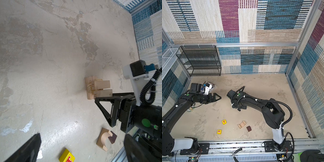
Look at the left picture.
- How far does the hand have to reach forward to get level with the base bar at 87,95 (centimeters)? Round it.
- 20 centimeters
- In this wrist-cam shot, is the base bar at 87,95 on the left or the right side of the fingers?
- right
